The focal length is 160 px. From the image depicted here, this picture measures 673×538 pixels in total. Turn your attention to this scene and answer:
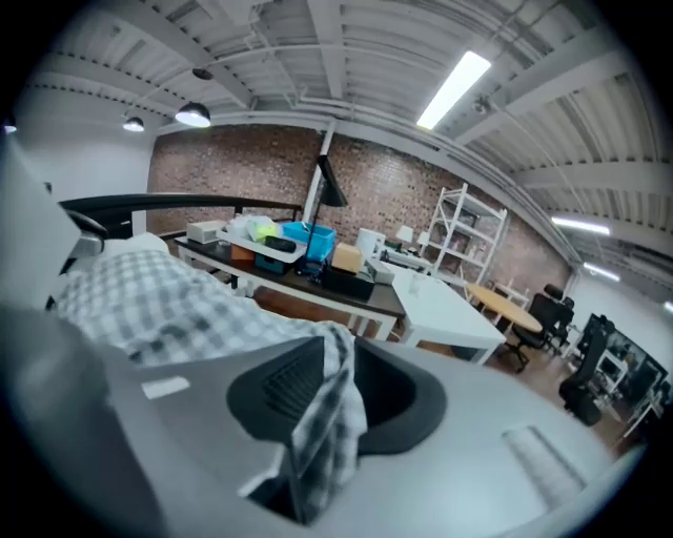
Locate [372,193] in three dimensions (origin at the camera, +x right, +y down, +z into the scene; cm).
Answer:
(57.9, -116.9, 254.2)

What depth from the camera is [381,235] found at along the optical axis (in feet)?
3.73

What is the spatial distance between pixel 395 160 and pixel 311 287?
274.7 centimetres

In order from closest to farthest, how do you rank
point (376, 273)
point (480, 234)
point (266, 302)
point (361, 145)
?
point (376, 273) < point (266, 302) < point (480, 234) < point (361, 145)

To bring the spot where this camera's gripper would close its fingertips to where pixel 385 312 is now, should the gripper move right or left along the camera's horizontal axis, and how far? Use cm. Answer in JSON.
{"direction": "right", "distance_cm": 19.5}

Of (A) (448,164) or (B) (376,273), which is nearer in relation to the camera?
(B) (376,273)

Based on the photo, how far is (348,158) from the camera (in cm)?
241.3

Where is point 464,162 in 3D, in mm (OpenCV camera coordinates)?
(2252, -1801, 2115)

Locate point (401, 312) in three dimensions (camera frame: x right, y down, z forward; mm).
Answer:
(256, 205, 609)

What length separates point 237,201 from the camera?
112.5cm

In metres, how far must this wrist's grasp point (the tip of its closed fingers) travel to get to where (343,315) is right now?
1.69

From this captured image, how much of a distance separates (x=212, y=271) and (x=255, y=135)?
9.731 feet

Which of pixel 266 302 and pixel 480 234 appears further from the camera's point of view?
pixel 480 234

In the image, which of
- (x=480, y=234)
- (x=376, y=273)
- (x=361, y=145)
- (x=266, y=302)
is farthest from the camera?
(x=361, y=145)

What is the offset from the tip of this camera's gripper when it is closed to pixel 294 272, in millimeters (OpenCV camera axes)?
(-187, -8, 582)

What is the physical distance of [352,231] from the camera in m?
2.75

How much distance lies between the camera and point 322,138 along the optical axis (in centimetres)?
235.3

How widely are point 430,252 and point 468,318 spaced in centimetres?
228.6

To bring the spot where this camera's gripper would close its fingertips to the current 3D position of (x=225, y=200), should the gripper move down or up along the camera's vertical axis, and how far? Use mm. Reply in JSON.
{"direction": "up", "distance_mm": 519}

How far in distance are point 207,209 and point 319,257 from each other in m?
3.69

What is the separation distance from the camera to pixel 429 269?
211.0 cm

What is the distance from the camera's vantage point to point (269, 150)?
2476mm

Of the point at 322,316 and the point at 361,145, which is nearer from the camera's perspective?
the point at 322,316

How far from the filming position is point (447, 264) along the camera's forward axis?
2.73 metres

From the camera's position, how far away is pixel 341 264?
0.64 metres

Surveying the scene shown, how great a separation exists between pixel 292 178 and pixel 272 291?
2.03 metres

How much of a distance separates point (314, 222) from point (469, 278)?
3.57 metres
